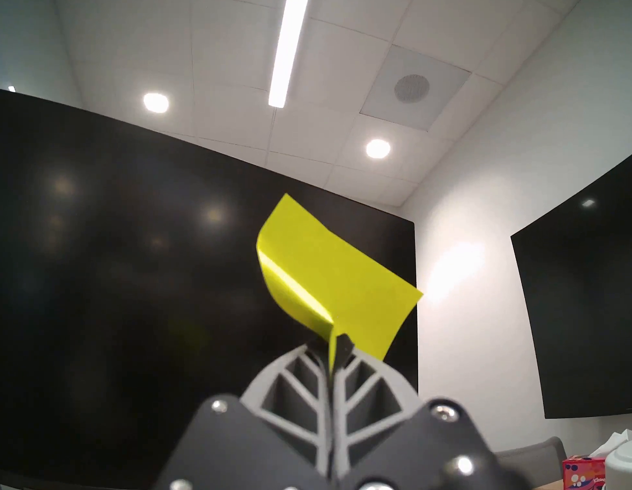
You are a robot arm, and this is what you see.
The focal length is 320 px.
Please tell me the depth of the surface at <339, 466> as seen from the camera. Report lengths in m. It's about 0.06 m away.
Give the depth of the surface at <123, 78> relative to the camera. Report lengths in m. I'd estimate 2.15 m.
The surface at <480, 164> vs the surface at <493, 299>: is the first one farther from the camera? Yes.
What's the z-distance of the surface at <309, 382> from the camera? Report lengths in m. The depth is 0.10 m.
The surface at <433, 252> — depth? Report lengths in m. Its depth is about 2.65 m.
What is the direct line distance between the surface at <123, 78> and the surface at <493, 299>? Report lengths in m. ~2.98 m
